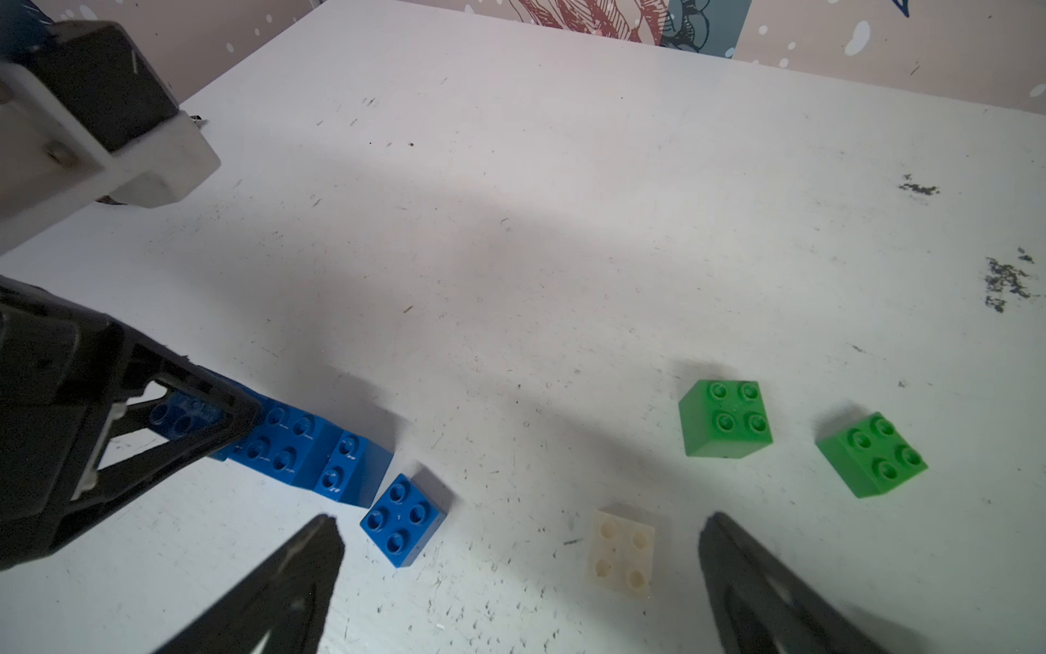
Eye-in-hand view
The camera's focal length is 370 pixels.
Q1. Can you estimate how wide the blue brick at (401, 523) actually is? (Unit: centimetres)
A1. Around 3.5 cm

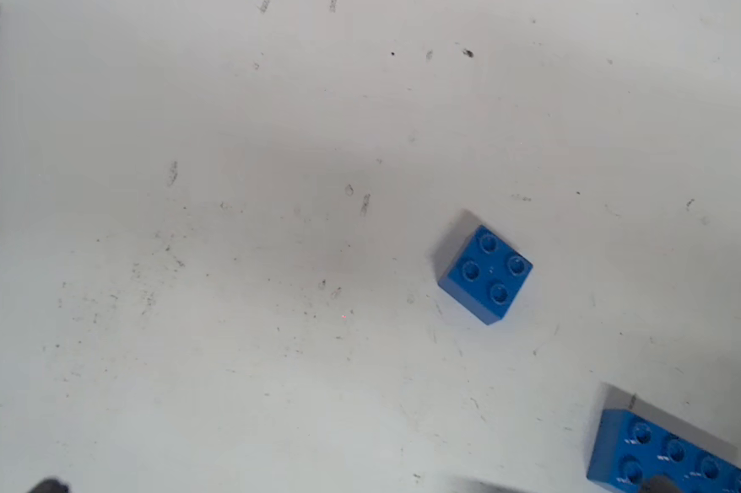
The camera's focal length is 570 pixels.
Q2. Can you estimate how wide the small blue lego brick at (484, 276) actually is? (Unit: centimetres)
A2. Around 3.1 cm

